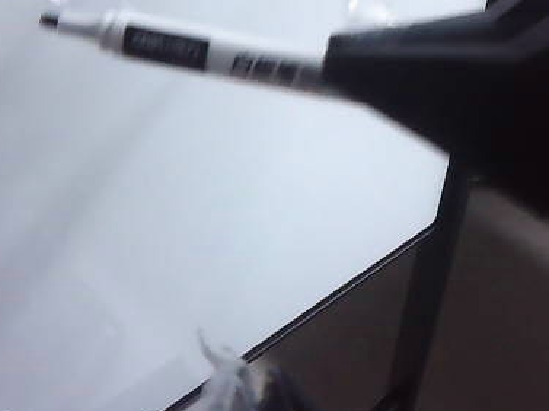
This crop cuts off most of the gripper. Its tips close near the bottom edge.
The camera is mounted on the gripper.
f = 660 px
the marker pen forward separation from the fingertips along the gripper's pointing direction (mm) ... 135
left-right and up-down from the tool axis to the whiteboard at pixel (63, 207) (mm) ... left 134; down 137
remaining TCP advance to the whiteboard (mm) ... 236
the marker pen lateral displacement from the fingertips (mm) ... left 46
